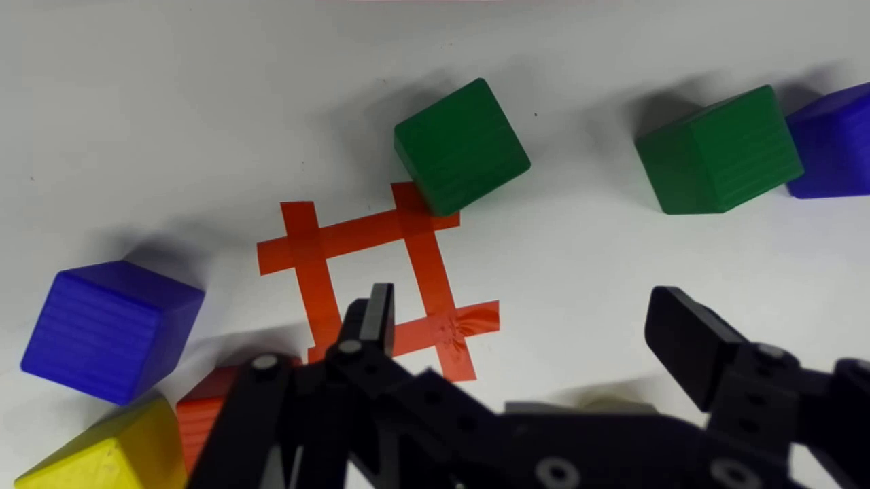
Query: Knock the green cube seen at (460, 151) into the yellow cube seen at (122, 456): which way does the yellow cube seen at (122, 456) go on camera, left or right?
[a] left
[b] right
Result: [a] left
Query: If the green cube seen at (460, 151) and the blue cube seen at (116, 320) traded places, would the blue cube seen at (116, 320) then be on the right or left of the green cube seen at (460, 151) in the photo?
[a] right
[b] left
Result: [a] right
Query: Swinging the camera right or left would put the yellow cube seen at (122, 456) farther from the centre of view. Which is it?
[a] right
[b] left
Result: [a] right
